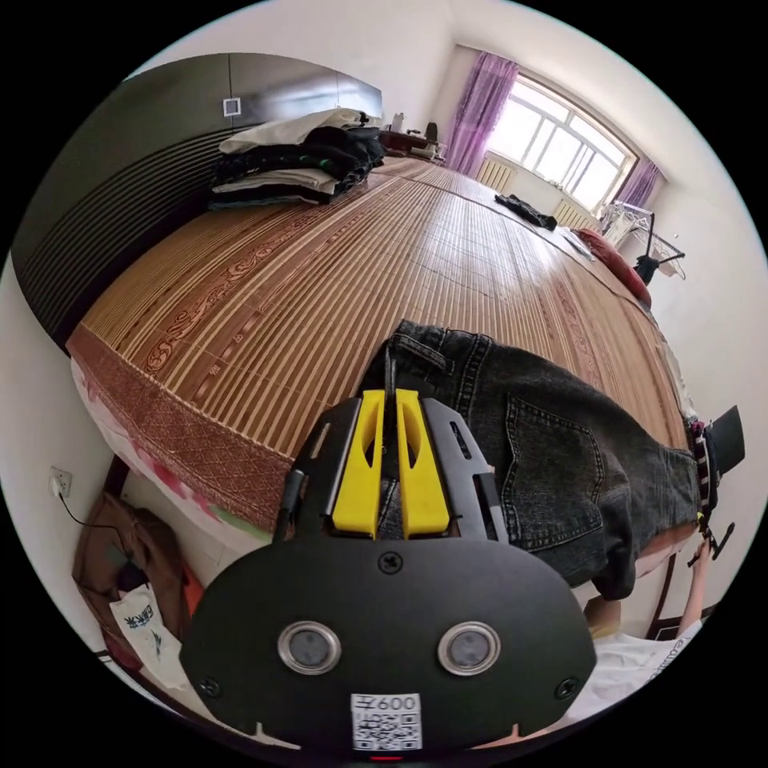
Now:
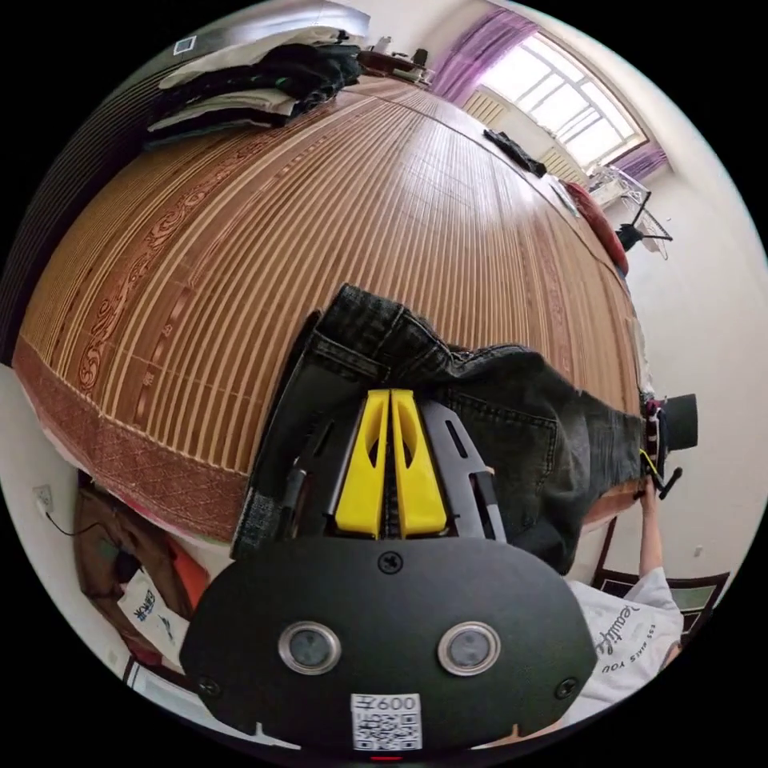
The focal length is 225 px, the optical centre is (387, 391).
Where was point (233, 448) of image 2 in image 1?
[277, 430]
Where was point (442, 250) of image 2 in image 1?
[464, 296]
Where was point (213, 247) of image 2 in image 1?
[279, 287]
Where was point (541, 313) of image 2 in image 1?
[563, 344]
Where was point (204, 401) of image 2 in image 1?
[260, 390]
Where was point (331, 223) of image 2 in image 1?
[372, 276]
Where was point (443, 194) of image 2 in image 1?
[462, 253]
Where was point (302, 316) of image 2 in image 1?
[349, 338]
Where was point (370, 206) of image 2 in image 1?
[401, 264]
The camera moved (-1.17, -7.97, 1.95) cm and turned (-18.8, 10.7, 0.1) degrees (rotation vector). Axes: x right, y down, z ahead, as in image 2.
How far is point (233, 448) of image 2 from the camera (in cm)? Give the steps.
In image 1: (277, 430)
Lens distortion: too large to triangulate
Estimated depth ~ 17.5 cm
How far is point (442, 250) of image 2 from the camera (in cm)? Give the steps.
In image 1: (464, 296)
Lens distortion: too large to triangulate
Estimated depth ~ 33.1 cm
